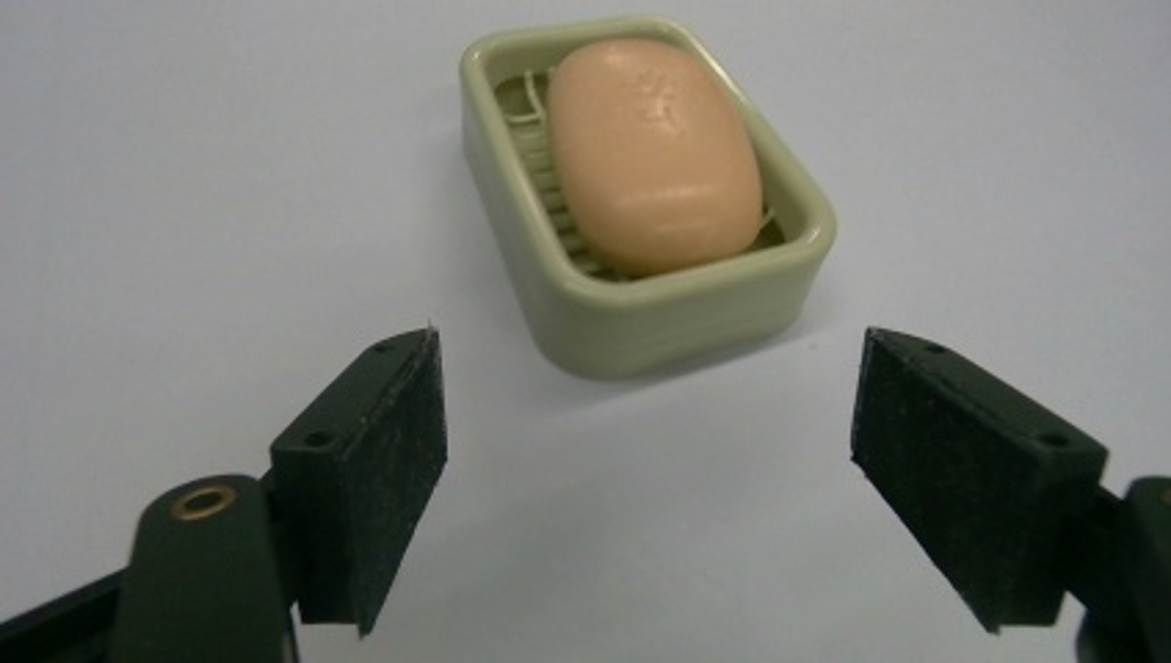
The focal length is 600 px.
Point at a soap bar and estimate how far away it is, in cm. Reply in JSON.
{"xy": [655, 156], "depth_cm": 15.8}
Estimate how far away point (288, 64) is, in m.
0.24
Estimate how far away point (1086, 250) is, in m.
0.20
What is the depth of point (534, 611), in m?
0.13
